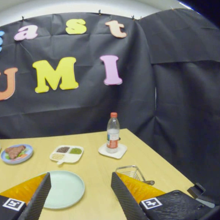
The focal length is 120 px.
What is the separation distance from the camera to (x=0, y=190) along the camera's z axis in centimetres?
19.3

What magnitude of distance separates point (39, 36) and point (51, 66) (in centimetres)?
39.6

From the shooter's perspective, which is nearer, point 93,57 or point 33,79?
point 33,79

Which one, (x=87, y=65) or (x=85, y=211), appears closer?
(x=85, y=211)

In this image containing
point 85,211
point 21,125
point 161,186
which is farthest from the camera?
point 21,125

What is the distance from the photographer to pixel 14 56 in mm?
681

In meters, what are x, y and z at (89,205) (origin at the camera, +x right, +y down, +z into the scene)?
(-0.042, 0.321, 0.245)

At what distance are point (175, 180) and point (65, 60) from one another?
1.126m

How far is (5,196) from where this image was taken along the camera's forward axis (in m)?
0.042

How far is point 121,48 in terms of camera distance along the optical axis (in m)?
0.999

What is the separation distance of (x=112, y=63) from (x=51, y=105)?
26.06 inches

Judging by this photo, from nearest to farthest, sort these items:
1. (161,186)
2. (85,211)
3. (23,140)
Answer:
1. (85,211)
2. (161,186)
3. (23,140)

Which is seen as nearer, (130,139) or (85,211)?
(85,211)

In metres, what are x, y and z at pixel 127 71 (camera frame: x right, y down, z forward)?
(0.173, -0.405, 1.064)

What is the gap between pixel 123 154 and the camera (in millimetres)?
564

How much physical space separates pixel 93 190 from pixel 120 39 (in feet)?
4.314

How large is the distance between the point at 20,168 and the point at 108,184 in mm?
411

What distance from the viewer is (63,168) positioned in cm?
44.5

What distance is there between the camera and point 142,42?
1.028 metres

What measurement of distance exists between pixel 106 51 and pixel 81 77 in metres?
0.379

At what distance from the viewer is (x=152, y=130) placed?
1.149m

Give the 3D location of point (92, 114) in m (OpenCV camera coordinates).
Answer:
(-0.143, 0.039, 1.005)

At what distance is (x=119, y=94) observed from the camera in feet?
3.539
